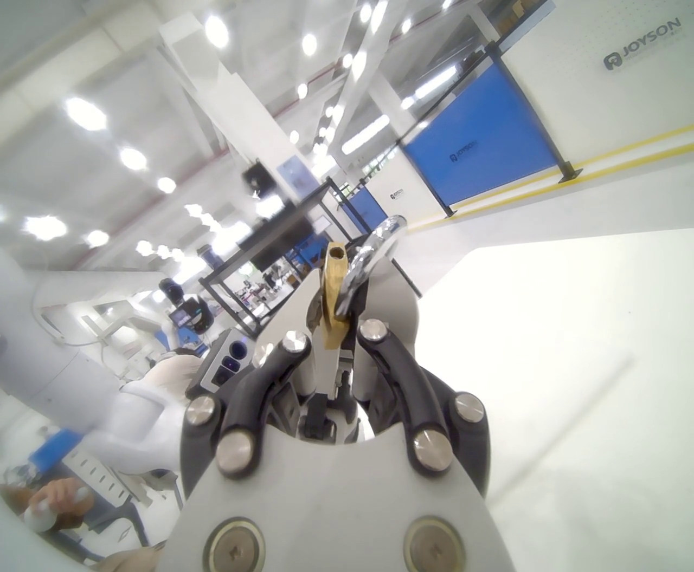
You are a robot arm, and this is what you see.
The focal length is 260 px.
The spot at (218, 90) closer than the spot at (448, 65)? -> yes
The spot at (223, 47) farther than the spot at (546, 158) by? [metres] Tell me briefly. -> About 0.56 m.
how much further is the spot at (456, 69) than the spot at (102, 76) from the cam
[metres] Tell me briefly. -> 2.54 m farther.
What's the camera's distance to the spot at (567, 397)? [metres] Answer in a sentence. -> The depth is 0.26 m.
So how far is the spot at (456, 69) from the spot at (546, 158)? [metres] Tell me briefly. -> roughly 3.87 m
